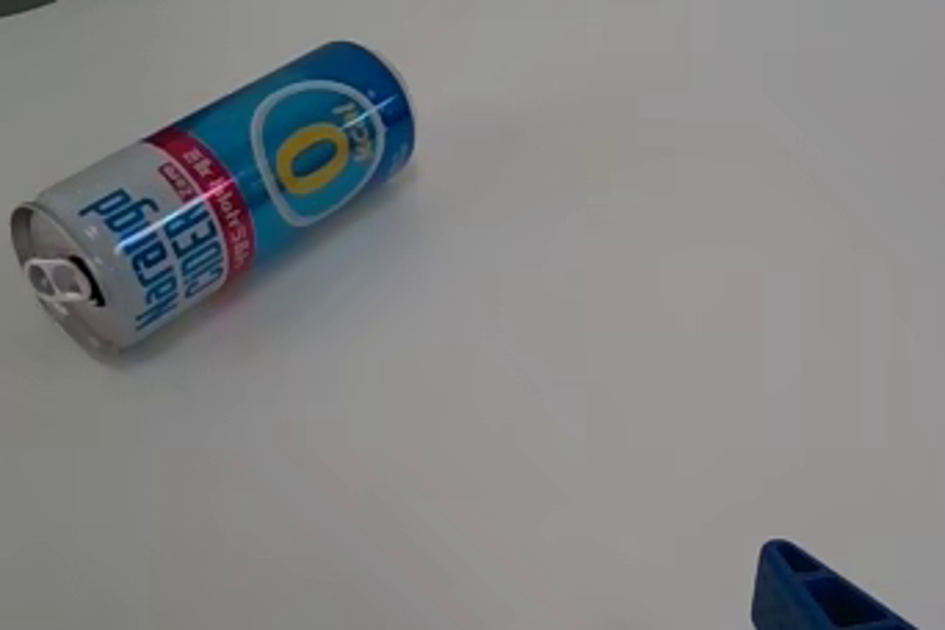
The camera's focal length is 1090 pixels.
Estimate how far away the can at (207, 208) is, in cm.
35.5
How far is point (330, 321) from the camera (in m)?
0.342
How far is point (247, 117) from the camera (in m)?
0.342
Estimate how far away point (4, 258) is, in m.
0.375
